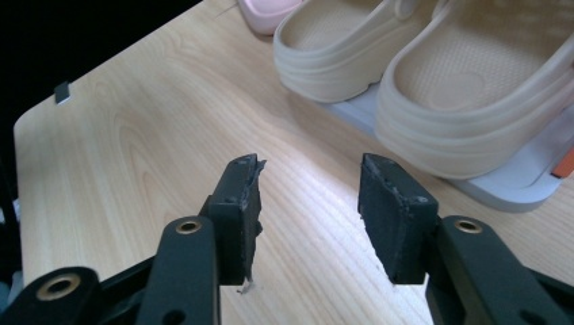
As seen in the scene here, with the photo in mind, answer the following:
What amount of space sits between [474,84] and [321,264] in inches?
5.88

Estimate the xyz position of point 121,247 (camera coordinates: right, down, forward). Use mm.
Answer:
(-133, 69, 236)

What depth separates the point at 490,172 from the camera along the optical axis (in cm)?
18.0

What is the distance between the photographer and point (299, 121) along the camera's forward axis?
26.2cm

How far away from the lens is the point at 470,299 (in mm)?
52

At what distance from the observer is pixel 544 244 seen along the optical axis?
0.528 feet

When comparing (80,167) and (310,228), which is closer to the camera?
(310,228)

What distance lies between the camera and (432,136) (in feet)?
0.52

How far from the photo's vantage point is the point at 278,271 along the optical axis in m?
0.19

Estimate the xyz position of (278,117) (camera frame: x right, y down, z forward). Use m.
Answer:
(-0.008, -0.042, 0.272)

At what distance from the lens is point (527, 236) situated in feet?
0.54

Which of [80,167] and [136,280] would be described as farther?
[80,167]

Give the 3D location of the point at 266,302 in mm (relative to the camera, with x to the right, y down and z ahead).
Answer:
(-13, 87, 183)

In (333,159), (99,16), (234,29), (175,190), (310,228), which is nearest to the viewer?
(310,228)

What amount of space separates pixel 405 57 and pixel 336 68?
0.05 meters

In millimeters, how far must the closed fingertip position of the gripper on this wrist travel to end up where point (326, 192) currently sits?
106

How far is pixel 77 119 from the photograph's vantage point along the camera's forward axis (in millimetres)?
365

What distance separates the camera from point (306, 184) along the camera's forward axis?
8.79 inches

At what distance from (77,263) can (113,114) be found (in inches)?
7.17

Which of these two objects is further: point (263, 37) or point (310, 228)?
point (263, 37)

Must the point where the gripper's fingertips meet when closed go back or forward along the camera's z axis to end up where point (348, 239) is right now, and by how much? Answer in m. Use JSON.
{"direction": "forward", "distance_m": 0.079}

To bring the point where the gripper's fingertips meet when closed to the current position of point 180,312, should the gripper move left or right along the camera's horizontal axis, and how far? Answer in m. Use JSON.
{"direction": "left", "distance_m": 0.027}

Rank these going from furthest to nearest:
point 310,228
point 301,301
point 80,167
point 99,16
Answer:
point 99,16
point 80,167
point 310,228
point 301,301

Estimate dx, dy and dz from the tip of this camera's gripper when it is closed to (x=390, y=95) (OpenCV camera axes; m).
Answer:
(0.051, -0.045, 0.057)

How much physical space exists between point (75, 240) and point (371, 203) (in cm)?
27.2

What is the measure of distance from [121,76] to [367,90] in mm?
332
